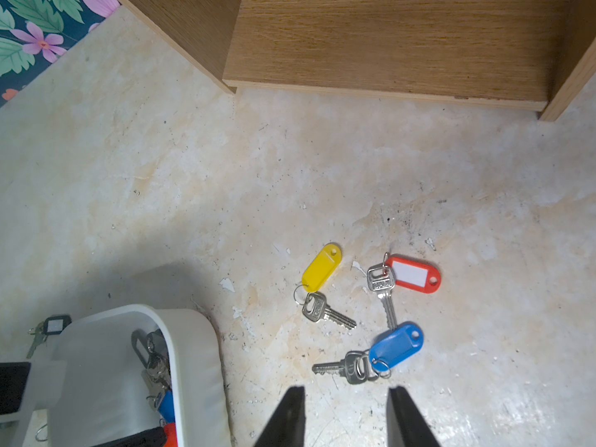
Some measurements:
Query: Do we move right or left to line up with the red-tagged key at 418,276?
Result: right
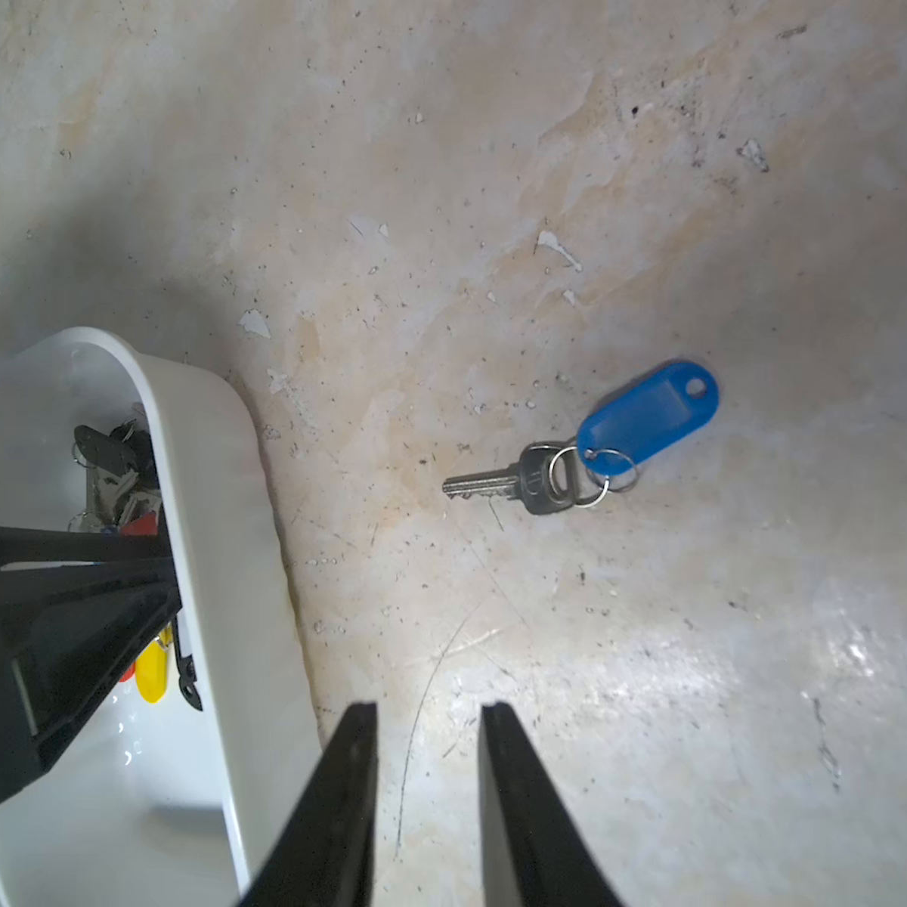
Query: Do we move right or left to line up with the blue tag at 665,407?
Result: right
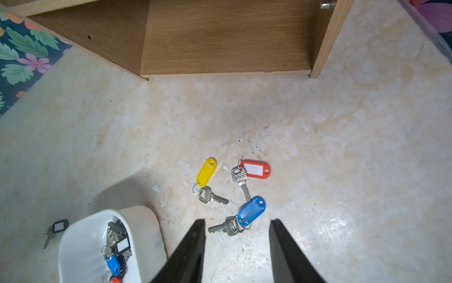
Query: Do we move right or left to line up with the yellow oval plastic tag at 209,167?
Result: left
